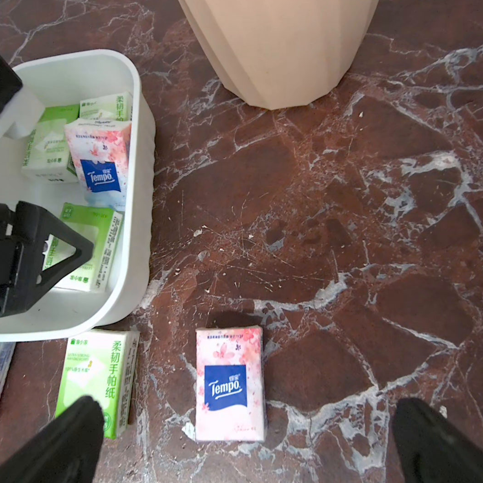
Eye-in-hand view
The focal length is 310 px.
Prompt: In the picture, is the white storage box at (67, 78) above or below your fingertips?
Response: In the picture, the white storage box at (67, 78) is above the fingertips.

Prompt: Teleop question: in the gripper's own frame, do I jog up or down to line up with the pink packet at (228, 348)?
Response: Move down.

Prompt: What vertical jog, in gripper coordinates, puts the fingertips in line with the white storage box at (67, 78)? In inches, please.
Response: Go 3.1 in up.

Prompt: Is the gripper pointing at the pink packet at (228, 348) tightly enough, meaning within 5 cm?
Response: no

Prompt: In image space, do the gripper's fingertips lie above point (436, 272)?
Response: No.

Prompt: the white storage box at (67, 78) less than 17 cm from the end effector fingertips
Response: no

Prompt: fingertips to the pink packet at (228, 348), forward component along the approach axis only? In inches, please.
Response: 4.5 in more.

